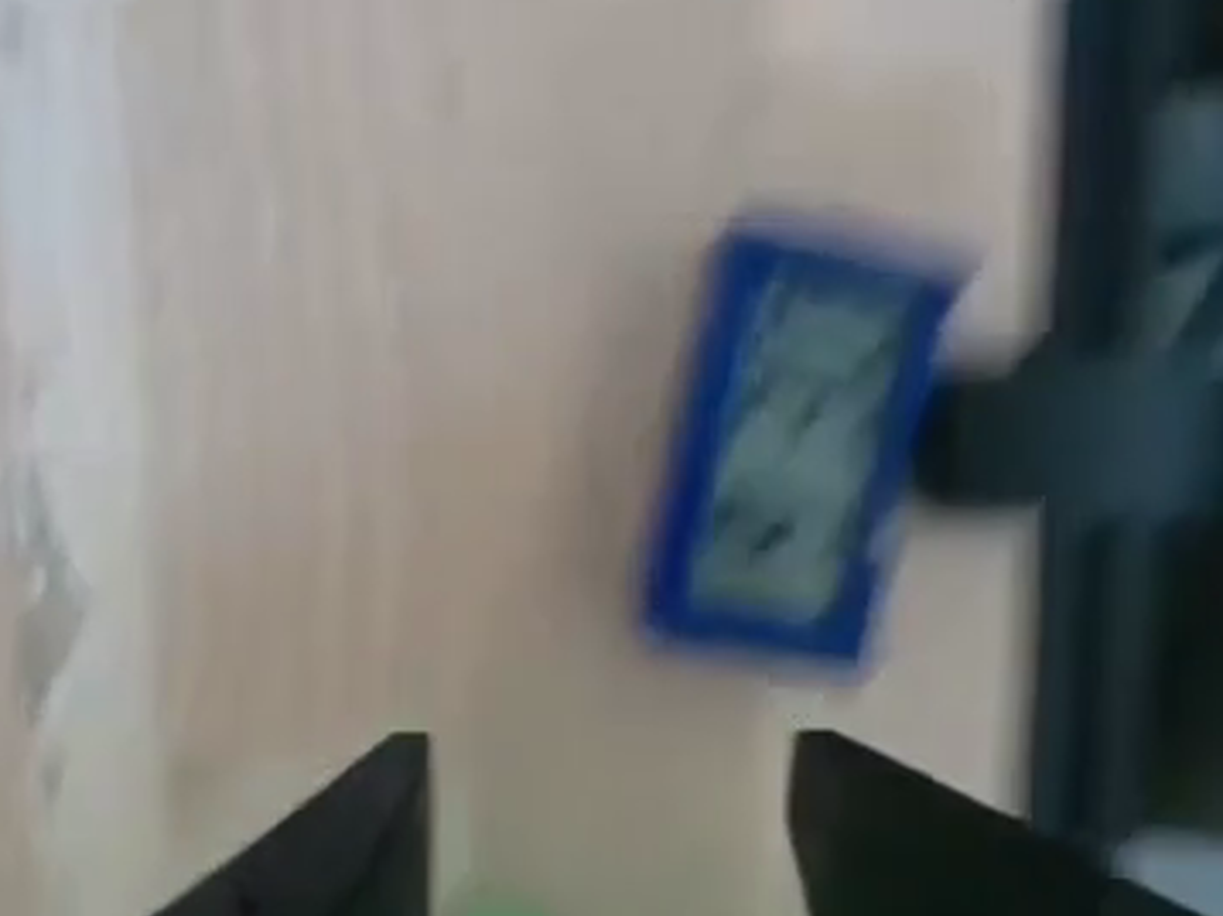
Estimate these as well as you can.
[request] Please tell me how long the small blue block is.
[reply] about 0.06m
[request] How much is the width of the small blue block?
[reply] about 0.04m
